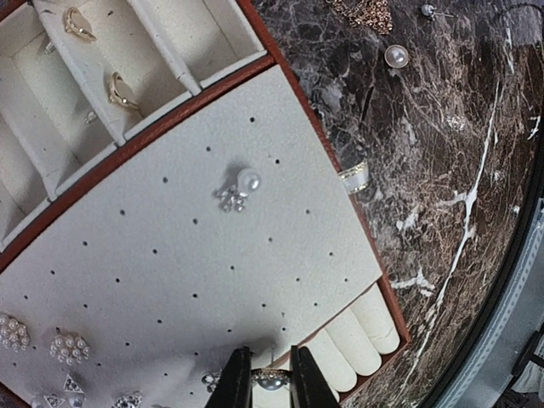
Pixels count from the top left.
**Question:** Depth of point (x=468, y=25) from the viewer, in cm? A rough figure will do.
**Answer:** about 14 cm

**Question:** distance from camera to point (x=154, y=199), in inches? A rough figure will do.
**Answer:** about 3 in

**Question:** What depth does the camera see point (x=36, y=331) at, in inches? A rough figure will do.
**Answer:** about 3 in

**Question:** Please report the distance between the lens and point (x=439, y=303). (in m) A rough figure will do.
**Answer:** about 0.18 m

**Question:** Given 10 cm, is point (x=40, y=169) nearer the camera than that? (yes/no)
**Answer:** yes

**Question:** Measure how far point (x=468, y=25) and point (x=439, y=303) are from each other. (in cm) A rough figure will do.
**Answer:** about 20 cm

